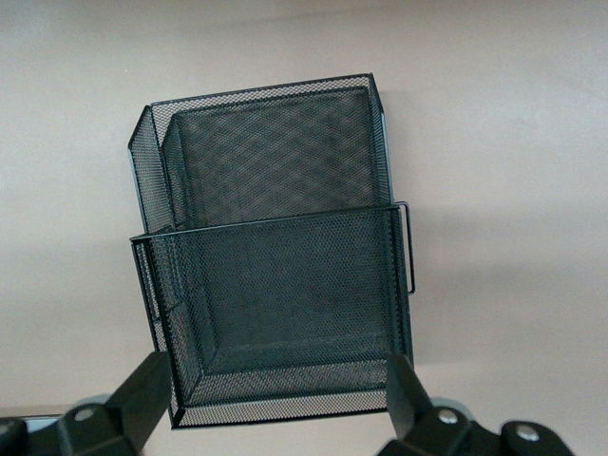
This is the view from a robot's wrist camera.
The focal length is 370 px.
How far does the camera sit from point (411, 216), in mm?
The distance from the camera to point (411, 216) is 472 millimetres.
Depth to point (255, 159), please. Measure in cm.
The z-distance from the camera to point (255, 159) is 46.8 centimetres.
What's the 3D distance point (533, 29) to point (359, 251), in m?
A string stretched from point (533, 29) to point (359, 251) would measure 0.335 metres.
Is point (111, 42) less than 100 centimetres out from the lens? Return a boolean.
true
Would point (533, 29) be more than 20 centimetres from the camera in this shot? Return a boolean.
true
